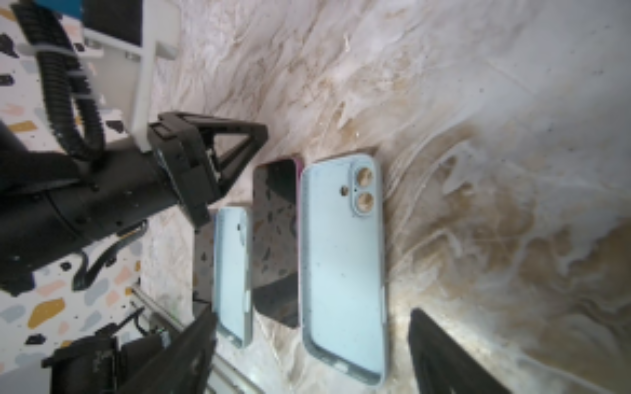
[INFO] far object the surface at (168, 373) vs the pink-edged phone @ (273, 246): The pink-edged phone @ (273, 246)
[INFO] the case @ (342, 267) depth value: 17 centimeters
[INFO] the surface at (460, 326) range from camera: 13 centimeters
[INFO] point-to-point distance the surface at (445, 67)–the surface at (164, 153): 18 centimeters
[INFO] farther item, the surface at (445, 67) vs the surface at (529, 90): The surface at (445, 67)
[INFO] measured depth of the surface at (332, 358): 18 centimeters
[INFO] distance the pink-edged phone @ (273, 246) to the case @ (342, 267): 8 centimeters
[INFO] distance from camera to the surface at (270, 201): 23 centimeters
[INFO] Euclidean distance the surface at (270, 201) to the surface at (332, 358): 14 centimeters
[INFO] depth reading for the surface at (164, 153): 14 centimeters
